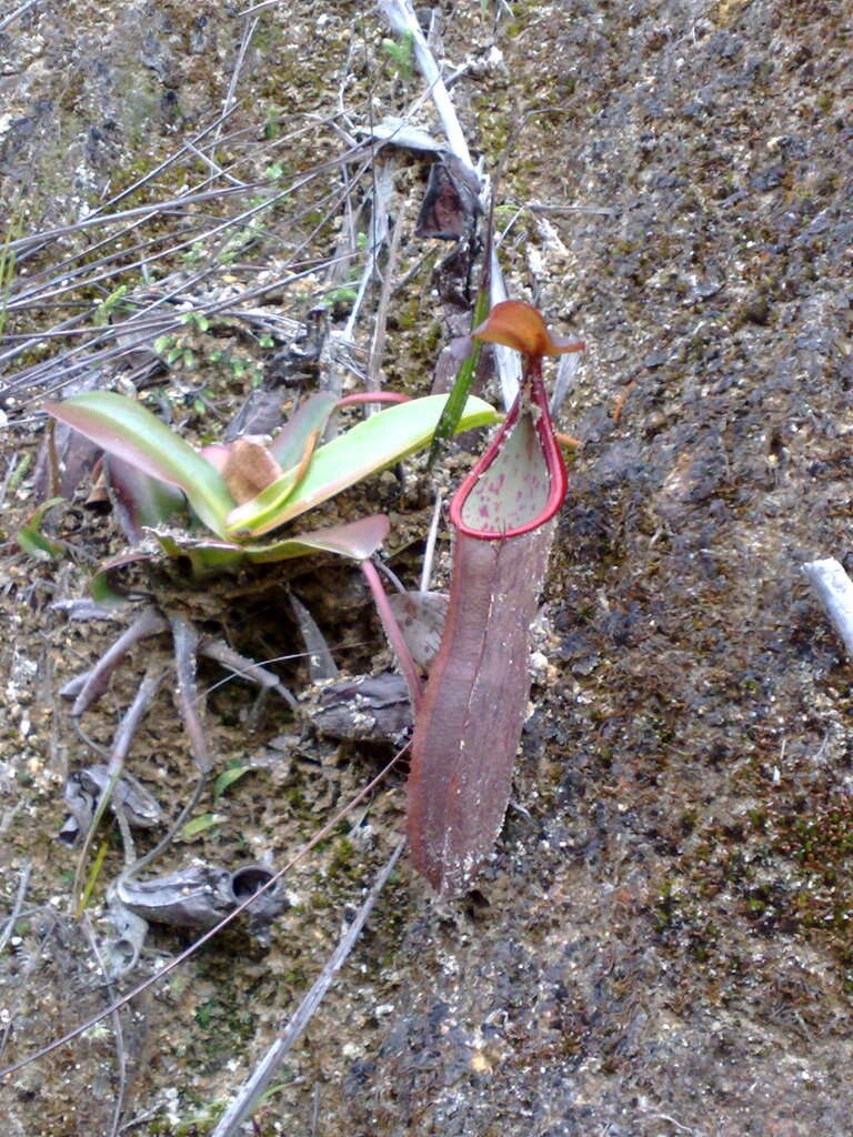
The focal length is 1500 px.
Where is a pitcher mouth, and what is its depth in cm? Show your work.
Position in the image: (514, 470)
Opposite edges: (487, 540), (539, 356)
Size in pixels = sqrt((539 - 487)^2 + (540 - 356)^2) = 191 px
Actual size: about 4.5 cm
Depth = focal length * actual size / size in pixels = 1500 * 4.5 / 191 = 35.3 cm
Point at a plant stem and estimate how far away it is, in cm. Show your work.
Position in the image: (393, 634)
Opposite edges: (367, 561), (417, 713)
Size in pixels = sqrt((417 - 367)^2 + (713 - 561)^2) = 160 px
Actual size: about 4.1 cm
Depth = focal length * actual size / size in pixels = 1500 * 4.1 / 160 = 38.4 cm
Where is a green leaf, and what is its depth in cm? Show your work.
Position in the image: (361, 456)
Opposite edges: (227, 531), (481, 399)
Size in pixels = sqrt((481 - 227)^2 + (531 - 399)^2) = 286 px
Actual size: about 7.4 cm
Depth = focal length * actual size / size in pixels = 1500 * 7.4 / 286 = 38.8 cm
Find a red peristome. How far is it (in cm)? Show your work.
Position in the image: (493, 451)
Opposite edges: (489, 539), (539, 362)
Size in pixels = sqrt((539 - 489)^2 + (539 - 362)^2) = 184 px
Actual size: about 4.3 cm
Depth = focal length * actual size / size in pixels = 1500 * 4.3 / 184 = 35.1 cm
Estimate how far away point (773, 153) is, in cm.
40.3
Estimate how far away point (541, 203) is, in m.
0.474
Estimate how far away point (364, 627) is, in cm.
41.5
